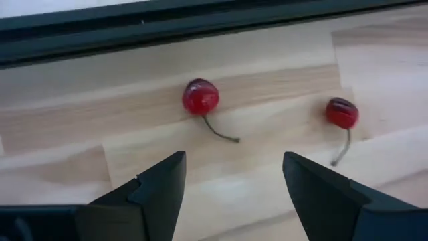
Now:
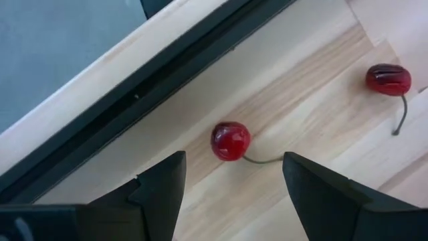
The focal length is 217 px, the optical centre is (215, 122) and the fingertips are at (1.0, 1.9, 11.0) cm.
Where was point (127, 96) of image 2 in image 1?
[133, 16]
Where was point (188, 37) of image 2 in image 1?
out of view
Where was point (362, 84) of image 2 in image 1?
[323, 111]
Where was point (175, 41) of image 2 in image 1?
out of view
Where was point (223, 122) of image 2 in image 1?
[201, 78]
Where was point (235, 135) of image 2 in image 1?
[207, 95]
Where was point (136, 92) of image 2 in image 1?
[143, 18]
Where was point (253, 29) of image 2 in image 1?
[258, 23]
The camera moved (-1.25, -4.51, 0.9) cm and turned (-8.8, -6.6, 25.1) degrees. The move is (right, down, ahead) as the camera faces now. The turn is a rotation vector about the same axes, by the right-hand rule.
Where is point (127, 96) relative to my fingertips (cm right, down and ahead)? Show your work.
In image 1: (133, 16)
Lens distortion: small
Without the rotation = (133, 16) rotated by (8.8, 6.6, -25.1) degrees = (110, 21)
Shift in y = 21 − 96 = -75 px
Pixels from centre = 21 − 122 = -101 px
Depth = (focal length × move down − pixels from centre × move ahead) / shift = (217 × (-4.51) − (-101) × 0.9) / (-75) = (-978.67 − (-90.9)) / (-75) = -887.77 / (-75) = 11.8 cm
Right of the camera = (x − centre x) × depth / focal length = (127 − 215) × 11.8 / 217 = -4.8 cm
Down from the camera = (y − centre y) × depth / focal length = (96 − 122) × 11.8 / 217 = -1.4 cm
From the fingertips = (right, down, depth) − fingertips = (-4.8, -1.4, 11.8) − (1.0, 1.9, 11.0) = (-5.8, -3.3, 0.8) cm
Between the fingers? no
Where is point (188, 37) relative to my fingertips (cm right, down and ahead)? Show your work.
In image 1: out of view, so can't triangulate
Depth by eye ≈ 11.2 cm
Right of the camera = (x − centre x) × depth / focal length = (188 − 215) × 11.2 / 217 = -1.4 cm
Down from the camera = (y − centre y) × depth / focal length = (37 − 122) × 11.2 / 217 = -4.4 cm
From the fingertips = (right, down, depth) − fingertips = (-1.4, -4.4, 11.2) − (1.0, 1.9, 11.0) = (-2.4, -6.3, 0.2) cm
Between the fingers? no
